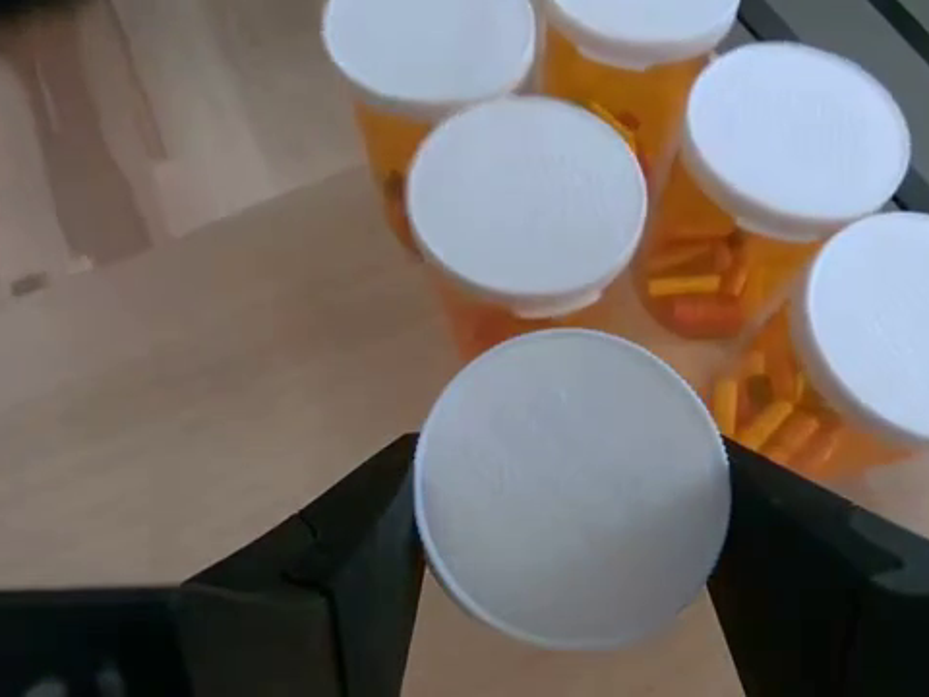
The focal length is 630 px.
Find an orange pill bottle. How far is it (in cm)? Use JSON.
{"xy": [788, 167], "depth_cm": 12.5}
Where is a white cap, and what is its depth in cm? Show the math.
Position in the image: (573, 475)
Edges: (571, 330), (571, 649)
Size in pixels = 649 − 330 = 319 px
True size ≈ 4.5 cm
Distance = focal length × true size / size in pixels = 630 × 4.5 / 319 = 8.9 cm
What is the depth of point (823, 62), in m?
0.13
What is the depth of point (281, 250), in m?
0.19
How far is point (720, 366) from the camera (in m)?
0.17
